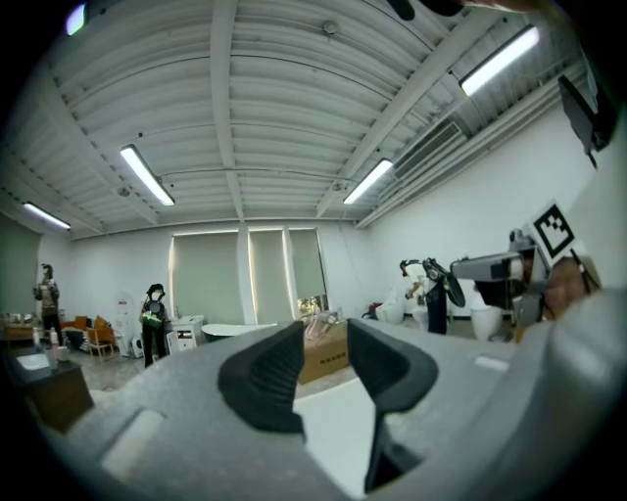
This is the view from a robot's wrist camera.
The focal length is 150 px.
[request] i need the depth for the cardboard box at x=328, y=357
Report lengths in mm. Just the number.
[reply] 1594
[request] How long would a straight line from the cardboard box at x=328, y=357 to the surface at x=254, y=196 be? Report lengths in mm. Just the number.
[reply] 3128
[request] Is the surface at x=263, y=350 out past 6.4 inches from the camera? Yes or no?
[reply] No.
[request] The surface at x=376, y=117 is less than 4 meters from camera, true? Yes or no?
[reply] Yes.
